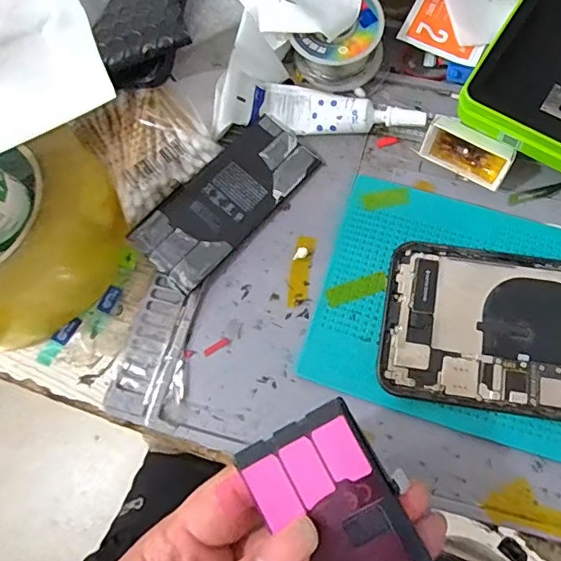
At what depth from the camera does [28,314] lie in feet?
0.927

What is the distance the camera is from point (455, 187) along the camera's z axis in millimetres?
252

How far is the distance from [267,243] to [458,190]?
0.359ft

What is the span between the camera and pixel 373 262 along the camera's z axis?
24.8 centimetres

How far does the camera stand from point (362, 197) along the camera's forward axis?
10.05 inches

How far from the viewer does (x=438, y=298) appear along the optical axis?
0.762 feet

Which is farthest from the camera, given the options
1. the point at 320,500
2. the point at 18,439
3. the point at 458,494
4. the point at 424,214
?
the point at 18,439

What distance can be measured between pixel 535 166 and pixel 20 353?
29.3 centimetres

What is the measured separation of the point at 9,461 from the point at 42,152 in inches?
38.25

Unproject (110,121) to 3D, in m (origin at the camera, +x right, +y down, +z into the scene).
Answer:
(-0.088, -0.088, 0.274)

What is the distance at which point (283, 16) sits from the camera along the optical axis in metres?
0.247

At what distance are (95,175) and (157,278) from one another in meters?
0.062

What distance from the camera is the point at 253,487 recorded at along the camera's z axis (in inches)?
7.37

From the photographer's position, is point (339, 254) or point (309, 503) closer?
point (309, 503)

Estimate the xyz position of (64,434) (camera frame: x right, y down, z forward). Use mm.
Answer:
(-388, 275, 1069)

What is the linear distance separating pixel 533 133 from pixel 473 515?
184mm

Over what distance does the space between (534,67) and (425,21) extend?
72mm

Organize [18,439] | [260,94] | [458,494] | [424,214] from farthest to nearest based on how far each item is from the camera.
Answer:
[18,439] → [260,94] → [424,214] → [458,494]

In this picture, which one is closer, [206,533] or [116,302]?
[206,533]

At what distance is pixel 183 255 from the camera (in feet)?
0.865

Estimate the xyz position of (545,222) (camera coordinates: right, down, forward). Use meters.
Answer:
(0.144, -0.031, 0.237)

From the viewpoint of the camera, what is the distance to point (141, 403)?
26.3 cm
